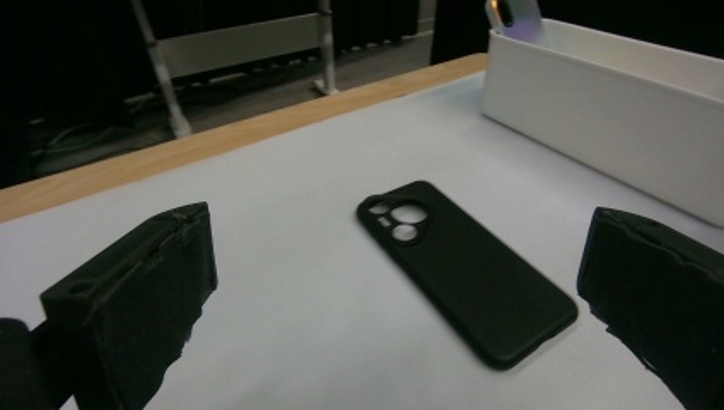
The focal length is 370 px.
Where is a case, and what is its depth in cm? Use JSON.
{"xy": [465, 269], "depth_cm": 25.5}
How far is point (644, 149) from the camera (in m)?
0.311
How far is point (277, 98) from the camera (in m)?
1.912
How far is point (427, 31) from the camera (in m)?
2.690
